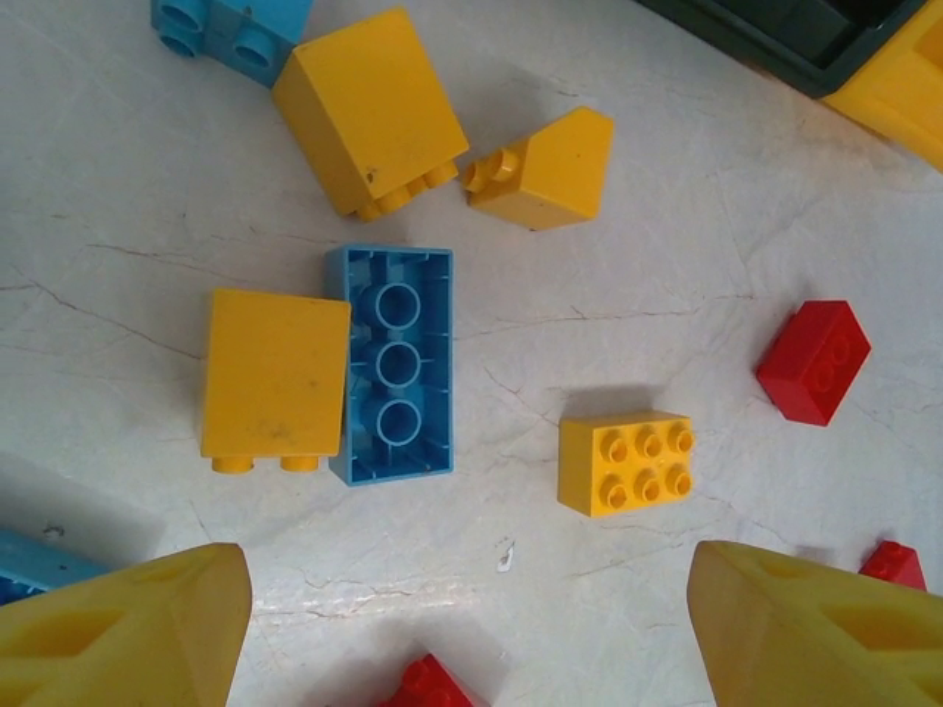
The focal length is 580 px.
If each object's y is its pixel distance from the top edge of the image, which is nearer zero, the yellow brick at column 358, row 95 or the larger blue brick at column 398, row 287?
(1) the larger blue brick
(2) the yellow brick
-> 2
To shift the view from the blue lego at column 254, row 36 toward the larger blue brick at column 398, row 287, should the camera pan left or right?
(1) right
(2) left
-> 1
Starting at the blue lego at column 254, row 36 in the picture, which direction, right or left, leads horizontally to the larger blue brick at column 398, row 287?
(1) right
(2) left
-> 1
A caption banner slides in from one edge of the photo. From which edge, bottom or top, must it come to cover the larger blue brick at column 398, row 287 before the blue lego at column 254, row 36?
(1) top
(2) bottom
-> 2
